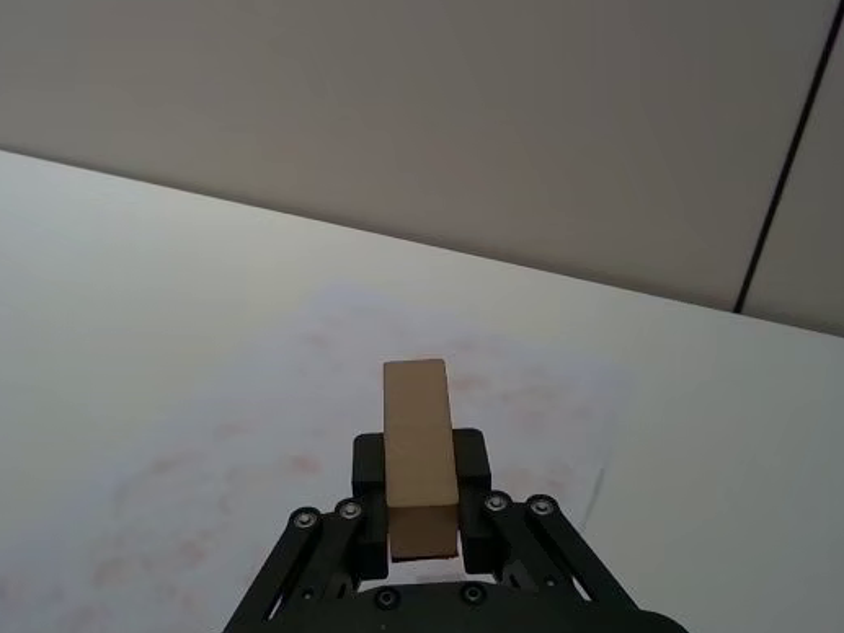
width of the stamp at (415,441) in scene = 0.7 in
